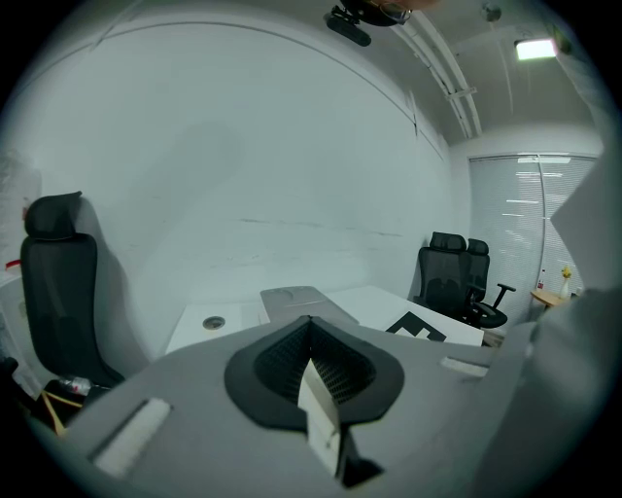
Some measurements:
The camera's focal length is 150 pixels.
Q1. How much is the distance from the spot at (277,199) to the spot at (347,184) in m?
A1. The spot at (277,199) and the spot at (347,184) sit about 0.362 meters from each other.

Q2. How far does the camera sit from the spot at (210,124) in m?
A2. The z-distance from the camera to the spot at (210,124) is 0.370 meters.

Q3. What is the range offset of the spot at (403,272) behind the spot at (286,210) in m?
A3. From the viewpoint, the spot at (403,272) is farther than the spot at (286,210) by approximately 0.493 meters.

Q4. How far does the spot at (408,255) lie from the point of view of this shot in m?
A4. Seen from the camera, the spot at (408,255) lies at a depth of 1.055 meters.

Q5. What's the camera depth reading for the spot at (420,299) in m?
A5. The range from the camera to the spot at (420,299) is 0.941 meters.

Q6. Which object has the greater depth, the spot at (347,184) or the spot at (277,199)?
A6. In this photo, of the spot at (347,184) and the spot at (277,199), the more distant one is the spot at (347,184).

